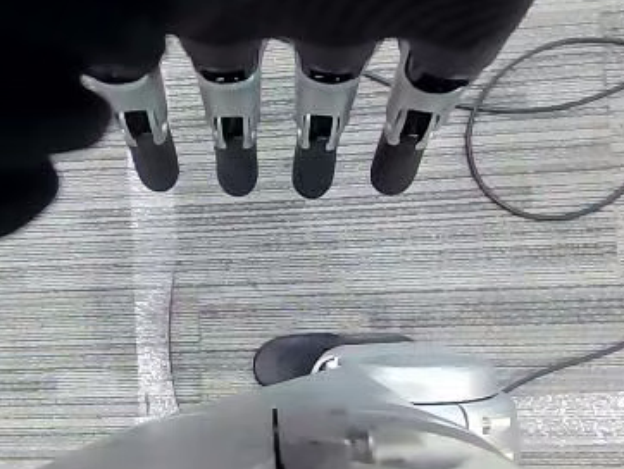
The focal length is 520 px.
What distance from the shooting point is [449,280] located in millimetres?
589

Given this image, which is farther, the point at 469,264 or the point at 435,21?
the point at 469,264

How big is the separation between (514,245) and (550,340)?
10.7 cm

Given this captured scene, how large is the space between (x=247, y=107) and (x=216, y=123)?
11mm

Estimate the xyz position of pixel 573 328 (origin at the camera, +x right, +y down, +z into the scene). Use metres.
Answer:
(0.271, 0.101, 0.589)

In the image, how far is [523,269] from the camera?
0.593 m

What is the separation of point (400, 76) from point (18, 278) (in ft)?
1.956

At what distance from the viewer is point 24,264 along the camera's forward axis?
1.926 ft

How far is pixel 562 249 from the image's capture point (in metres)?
0.596

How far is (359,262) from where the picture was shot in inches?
23.11

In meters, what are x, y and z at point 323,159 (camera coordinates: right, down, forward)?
(0.003, -0.024, 0.174)

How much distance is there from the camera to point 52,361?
22.41 inches

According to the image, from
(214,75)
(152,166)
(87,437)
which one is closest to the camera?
(214,75)

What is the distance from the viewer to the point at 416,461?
129mm

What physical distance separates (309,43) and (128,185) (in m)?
0.550

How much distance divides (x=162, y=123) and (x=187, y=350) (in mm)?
461

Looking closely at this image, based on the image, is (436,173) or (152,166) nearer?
(152,166)

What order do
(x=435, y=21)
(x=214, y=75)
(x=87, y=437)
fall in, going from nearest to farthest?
1. (x=435, y=21)
2. (x=214, y=75)
3. (x=87, y=437)

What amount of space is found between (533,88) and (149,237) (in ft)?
1.465

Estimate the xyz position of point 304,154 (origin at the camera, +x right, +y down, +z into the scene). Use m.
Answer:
(-0.003, -0.026, 0.172)

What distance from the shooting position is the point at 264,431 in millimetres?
135

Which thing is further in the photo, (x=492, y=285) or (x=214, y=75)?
(x=492, y=285)

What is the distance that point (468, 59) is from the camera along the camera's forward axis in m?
0.098
